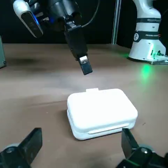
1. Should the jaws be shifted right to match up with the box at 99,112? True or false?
true
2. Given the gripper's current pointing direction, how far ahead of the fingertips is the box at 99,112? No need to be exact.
approx. 6 centimeters
